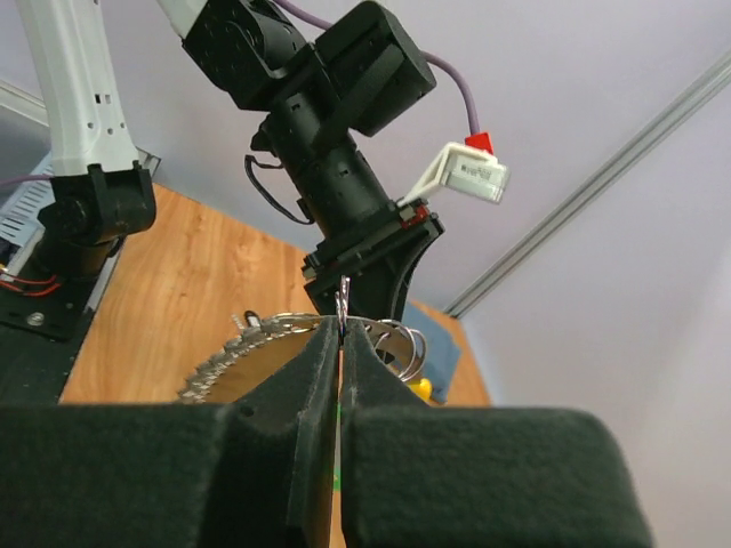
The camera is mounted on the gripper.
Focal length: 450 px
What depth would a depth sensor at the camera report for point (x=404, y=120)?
Around 76.8 centimetres
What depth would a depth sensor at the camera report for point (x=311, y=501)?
Around 6.1 centimetres
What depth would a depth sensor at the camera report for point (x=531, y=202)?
Around 92.0 centimetres
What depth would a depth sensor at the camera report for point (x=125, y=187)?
Around 43.7 centimetres
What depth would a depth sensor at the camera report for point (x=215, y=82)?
Around 32.0 centimetres
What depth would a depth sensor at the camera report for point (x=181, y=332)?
Around 54.2 centimetres
